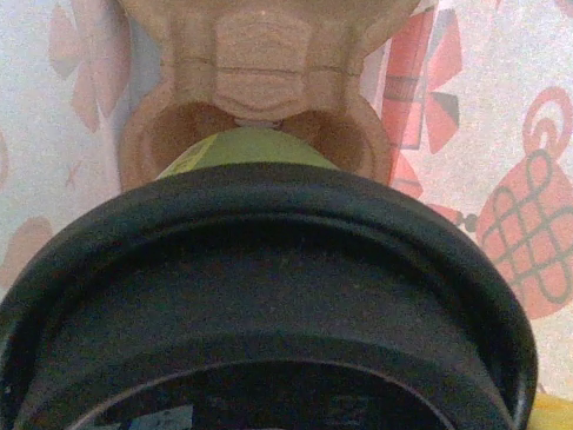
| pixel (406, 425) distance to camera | 60 mm |
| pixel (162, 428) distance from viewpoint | 58 mm |
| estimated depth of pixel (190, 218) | 62 mm |
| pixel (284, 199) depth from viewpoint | 62 mm |
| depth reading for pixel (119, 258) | 64 mm |
